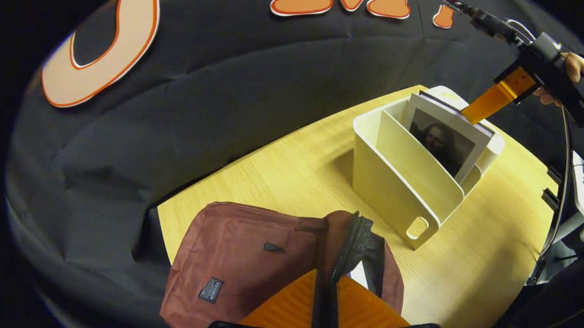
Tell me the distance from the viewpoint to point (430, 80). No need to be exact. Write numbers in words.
seven hundred fifty-one millimetres
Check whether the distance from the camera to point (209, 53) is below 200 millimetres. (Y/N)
N
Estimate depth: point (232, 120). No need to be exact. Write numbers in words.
four hundred fifty-three millimetres
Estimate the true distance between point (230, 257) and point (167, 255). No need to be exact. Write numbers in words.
two hundred sixty-seven millimetres
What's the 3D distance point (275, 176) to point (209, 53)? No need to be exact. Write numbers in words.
three hundred sixty-three millimetres
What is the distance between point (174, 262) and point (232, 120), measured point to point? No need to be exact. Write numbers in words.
three hundred forty-four millimetres
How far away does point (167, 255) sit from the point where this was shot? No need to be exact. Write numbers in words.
four hundred twenty-seven millimetres
